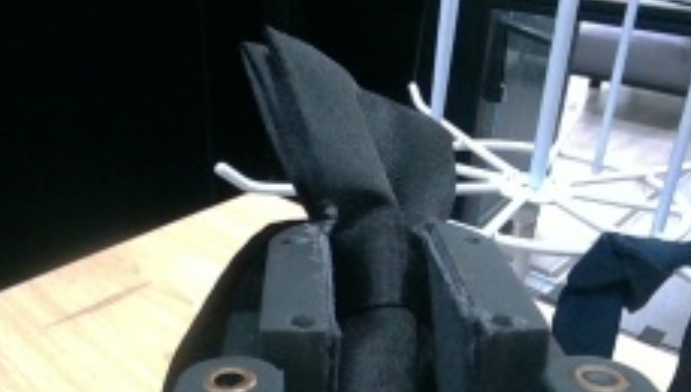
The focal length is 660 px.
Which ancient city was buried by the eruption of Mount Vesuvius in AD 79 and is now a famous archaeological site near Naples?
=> Pompeii was buried by the eruption of Mount Vesuvius in AD 79.
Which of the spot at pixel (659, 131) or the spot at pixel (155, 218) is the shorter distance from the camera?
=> spot at pixel (155, 218)
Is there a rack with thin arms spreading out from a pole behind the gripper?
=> Yes, a rack with thin arms spreading out from a pole stands behind the gripper.
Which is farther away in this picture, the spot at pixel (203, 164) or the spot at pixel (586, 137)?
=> spot at pixel (586, 137)
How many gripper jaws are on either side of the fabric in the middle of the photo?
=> Two jaws
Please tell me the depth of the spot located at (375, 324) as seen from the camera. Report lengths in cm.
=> 9.6
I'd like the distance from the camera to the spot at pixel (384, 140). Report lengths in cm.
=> 13.9
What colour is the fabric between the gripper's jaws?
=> Black
